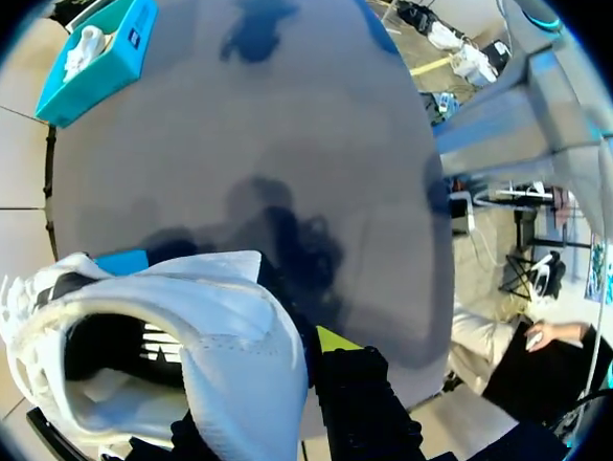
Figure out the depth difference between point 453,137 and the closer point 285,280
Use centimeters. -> The gap is 24.7cm.
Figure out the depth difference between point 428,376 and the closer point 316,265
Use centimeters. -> The gap is 5.9cm.
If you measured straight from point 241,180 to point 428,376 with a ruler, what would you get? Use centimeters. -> Around 67.1cm.
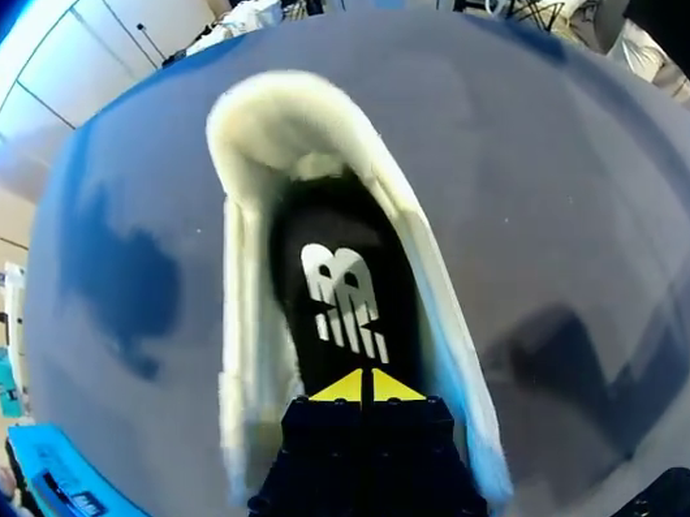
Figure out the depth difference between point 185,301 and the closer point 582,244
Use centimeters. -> The gap is 4.6cm.
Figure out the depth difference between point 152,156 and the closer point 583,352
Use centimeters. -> The gap is 11.6cm.
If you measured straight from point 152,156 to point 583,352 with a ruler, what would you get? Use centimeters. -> Around 43.7cm.
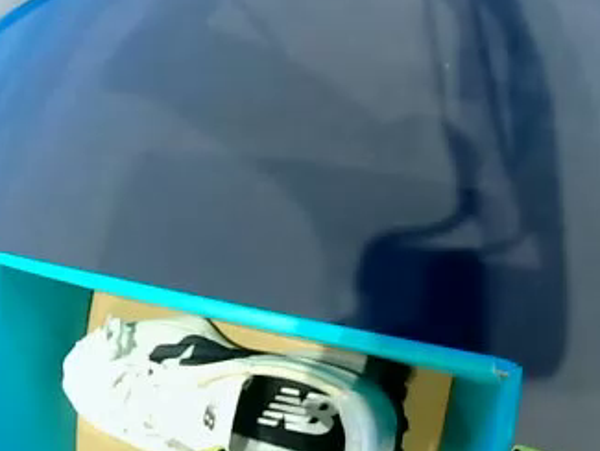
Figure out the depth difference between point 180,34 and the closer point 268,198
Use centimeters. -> The gap is 11.4cm.
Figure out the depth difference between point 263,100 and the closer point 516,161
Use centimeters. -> The gap is 7.6cm.
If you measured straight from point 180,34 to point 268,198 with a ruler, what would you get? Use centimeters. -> Around 30.1cm.
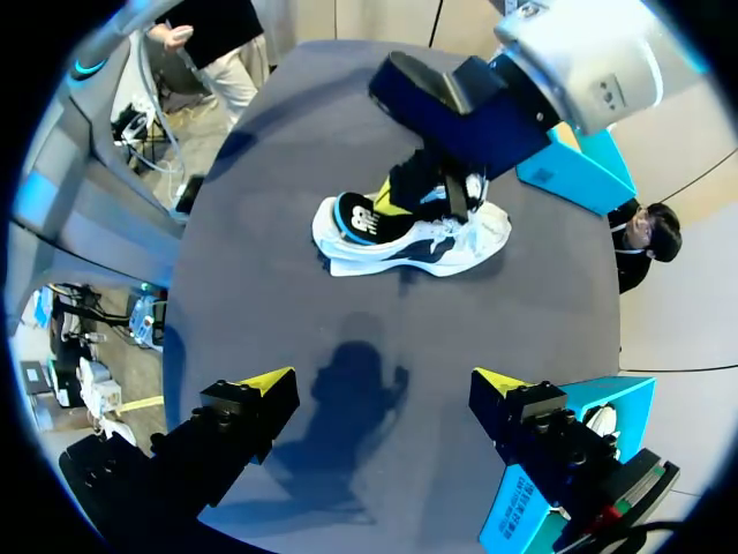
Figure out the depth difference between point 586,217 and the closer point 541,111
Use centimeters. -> The gap is 32.8cm.
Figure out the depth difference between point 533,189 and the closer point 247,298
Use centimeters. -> The gap is 8.6cm.
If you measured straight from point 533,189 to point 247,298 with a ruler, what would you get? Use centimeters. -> Around 57.6cm.
